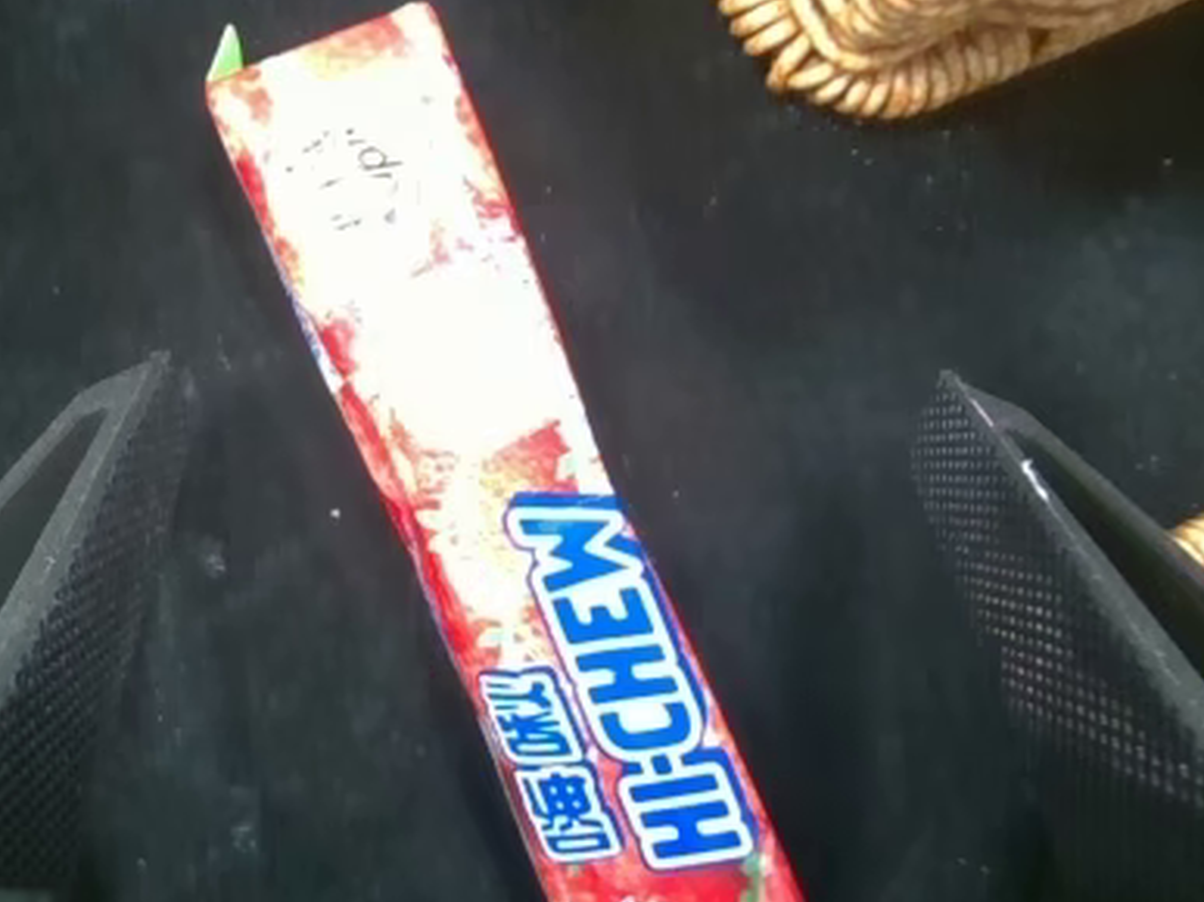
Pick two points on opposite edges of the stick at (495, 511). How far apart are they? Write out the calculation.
Real span ≈ 2.4 cm
Endpoints: (410, 547), (605, 466)
Span in the image = √((605 − 410)² + (547 − 466)²) = 211 px
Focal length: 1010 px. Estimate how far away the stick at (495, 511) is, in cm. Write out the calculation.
Distance = focal length × real span ÷ span in the image = 1010 × 2.4 ÷ 211 = 11.5 cm
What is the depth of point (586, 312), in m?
0.134
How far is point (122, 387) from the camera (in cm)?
11.5
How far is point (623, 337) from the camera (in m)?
0.135
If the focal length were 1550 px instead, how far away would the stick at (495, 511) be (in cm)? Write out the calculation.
Distance = focal length × real span ÷ span in the image = 1550 × 2.4 ÷ 211 = 17.6 cm
